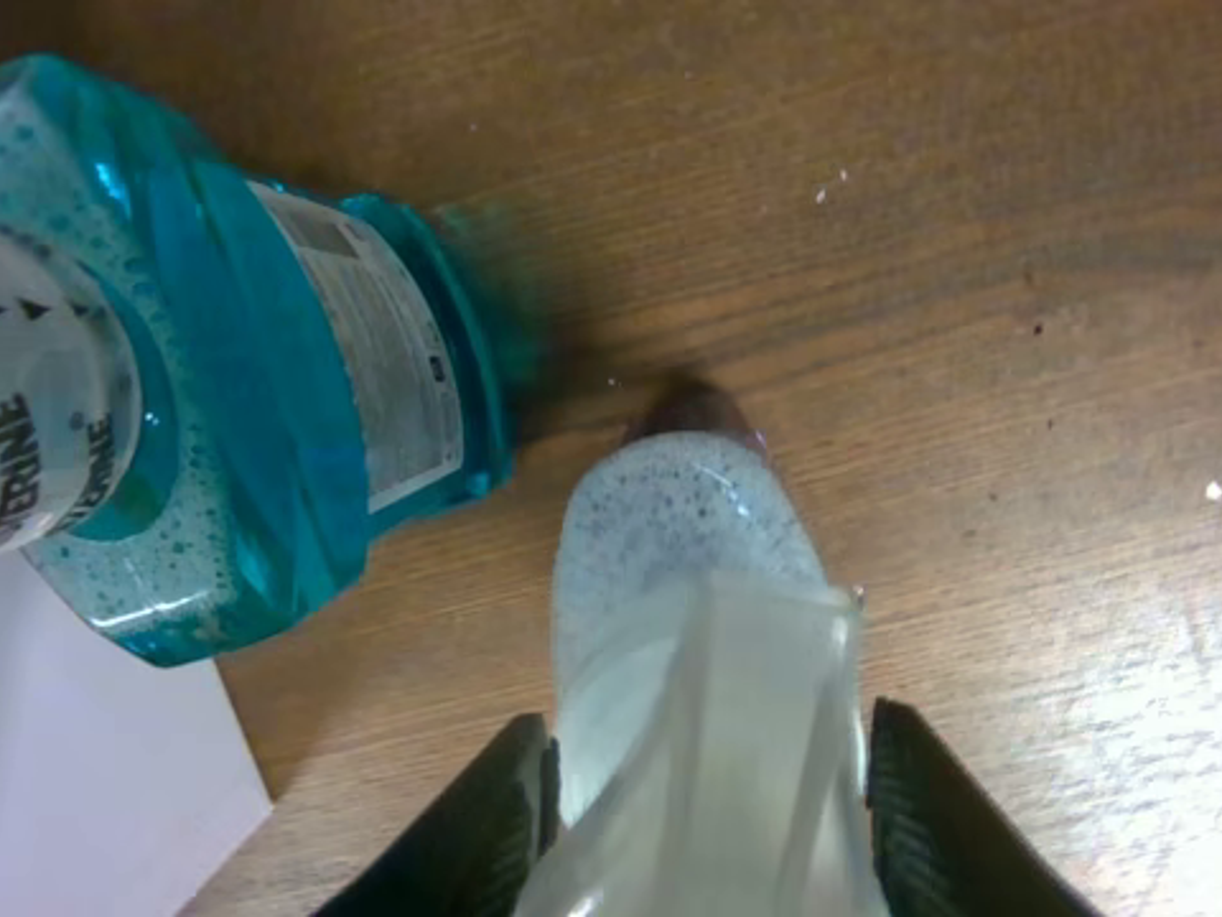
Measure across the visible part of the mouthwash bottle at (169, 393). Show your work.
Physical span ≈ 6.4 cm
Edge pixels: (98, 630), (238, 169)
Apparent span = √((238 − 98)² + (630 − 169)²) = 482 px
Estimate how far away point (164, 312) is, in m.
0.093
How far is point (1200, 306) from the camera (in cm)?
21.5
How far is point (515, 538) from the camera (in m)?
0.232
